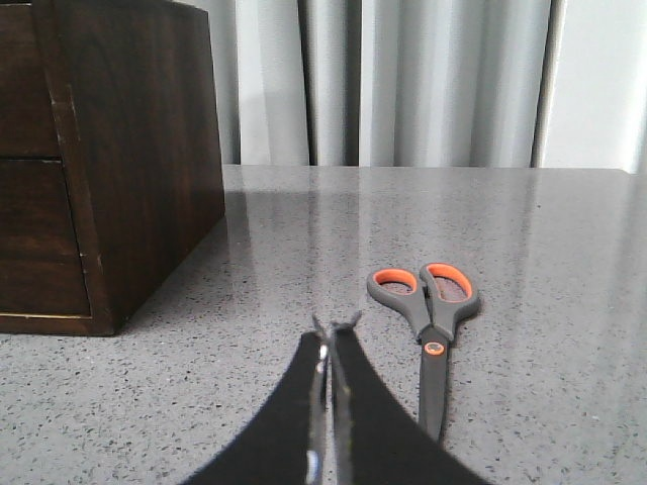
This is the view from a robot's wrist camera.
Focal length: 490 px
L/R of the scissors at column 434, row 321 w.r.t. gripper: right
forward reach from fingertips to the scissors at column 434, row 321 (cm): 17.1
